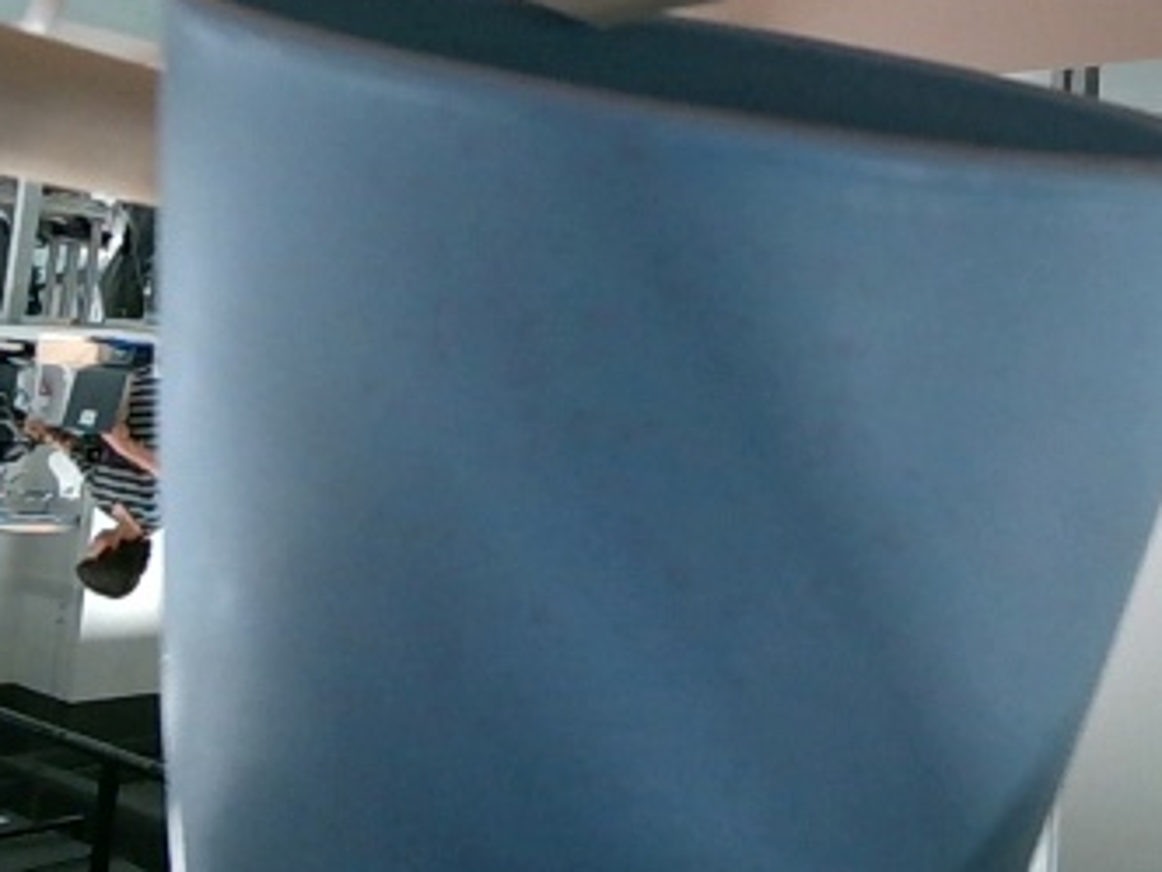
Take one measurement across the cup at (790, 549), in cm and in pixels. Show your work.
Real size ≈ 6.3 cm
Edge pixels: (169, 549), (1142, 549)
Size in the image = 1142 − 169 = 973 px
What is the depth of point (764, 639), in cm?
7.6
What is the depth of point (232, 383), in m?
0.080
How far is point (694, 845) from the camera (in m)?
0.081
